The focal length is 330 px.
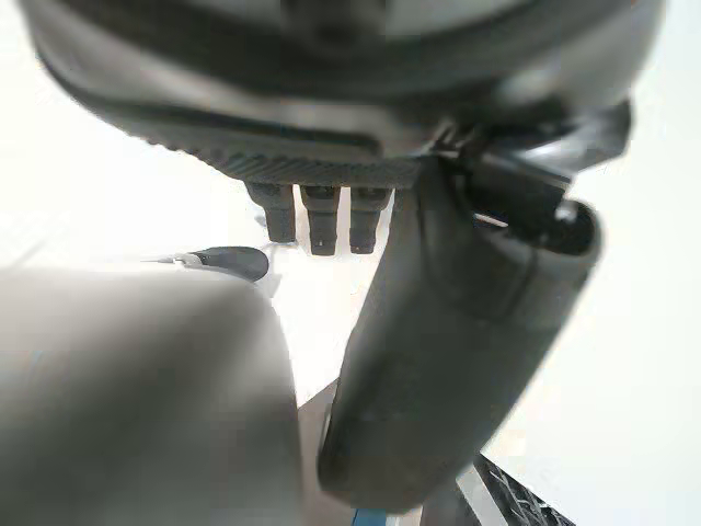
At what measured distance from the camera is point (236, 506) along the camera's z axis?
63 mm

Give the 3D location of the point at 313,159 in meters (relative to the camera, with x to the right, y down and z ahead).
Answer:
(-0.009, -0.020, 0.055)

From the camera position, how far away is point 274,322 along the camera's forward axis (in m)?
0.11

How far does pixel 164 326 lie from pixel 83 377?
2.1cm

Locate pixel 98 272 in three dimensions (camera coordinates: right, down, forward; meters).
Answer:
(-0.080, -0.002, 0.100)

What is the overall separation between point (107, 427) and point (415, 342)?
54 mm

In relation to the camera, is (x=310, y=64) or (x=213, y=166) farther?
(x=213, y=166)

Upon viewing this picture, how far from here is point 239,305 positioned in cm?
10.4

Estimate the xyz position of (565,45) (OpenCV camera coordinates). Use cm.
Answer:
(2.8, -3.3, 4.7)

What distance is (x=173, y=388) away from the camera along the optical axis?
6.9cm

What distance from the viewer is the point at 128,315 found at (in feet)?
0.27

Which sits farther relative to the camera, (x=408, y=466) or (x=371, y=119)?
(x=408, y=466)

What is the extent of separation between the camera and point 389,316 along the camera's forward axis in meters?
0.06

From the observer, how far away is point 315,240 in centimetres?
16.4

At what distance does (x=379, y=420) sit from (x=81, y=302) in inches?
2.91

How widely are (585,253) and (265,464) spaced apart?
7.7cm

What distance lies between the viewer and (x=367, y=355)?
0.214ft

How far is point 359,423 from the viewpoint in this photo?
0.228 ft

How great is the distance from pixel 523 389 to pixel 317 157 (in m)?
0.06

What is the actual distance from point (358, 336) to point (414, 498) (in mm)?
41
